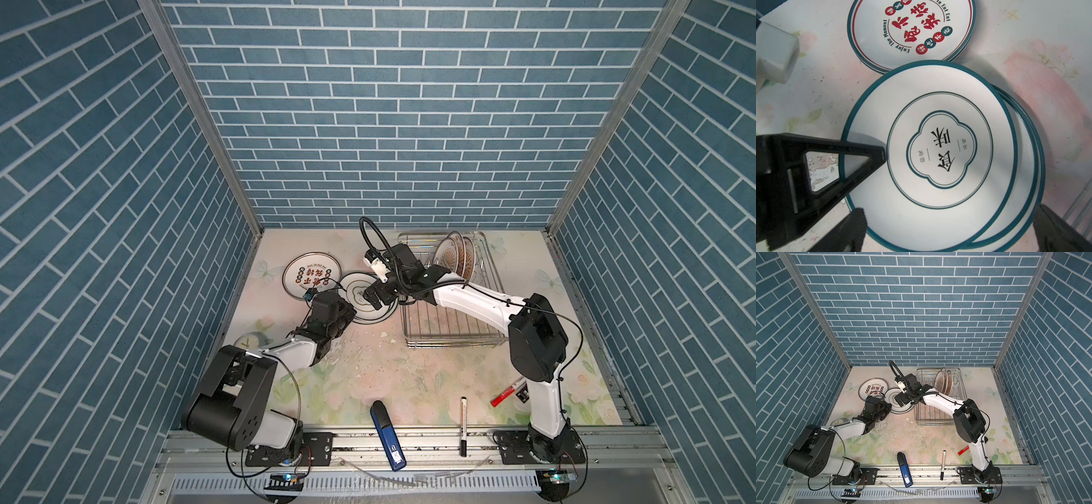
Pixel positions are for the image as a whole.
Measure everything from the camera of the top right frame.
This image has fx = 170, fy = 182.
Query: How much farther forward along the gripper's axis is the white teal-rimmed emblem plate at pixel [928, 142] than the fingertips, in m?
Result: I'd say 0.097 meters.
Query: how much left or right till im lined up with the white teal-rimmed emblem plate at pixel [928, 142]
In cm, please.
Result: Looks like 1.8 centimeters to the left.
